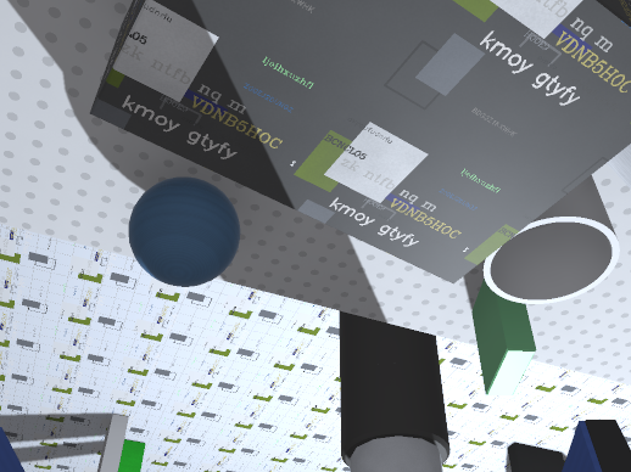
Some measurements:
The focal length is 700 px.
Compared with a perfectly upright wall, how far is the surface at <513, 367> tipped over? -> 90 degrees.
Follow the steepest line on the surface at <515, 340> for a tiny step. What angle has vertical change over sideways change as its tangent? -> 90 degrees.
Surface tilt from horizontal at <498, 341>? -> 89 degrees.
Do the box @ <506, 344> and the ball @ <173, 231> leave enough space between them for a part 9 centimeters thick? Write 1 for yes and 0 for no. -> 1
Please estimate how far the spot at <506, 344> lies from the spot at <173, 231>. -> 19 centimeters.
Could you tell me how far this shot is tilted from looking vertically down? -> 46 degrees.
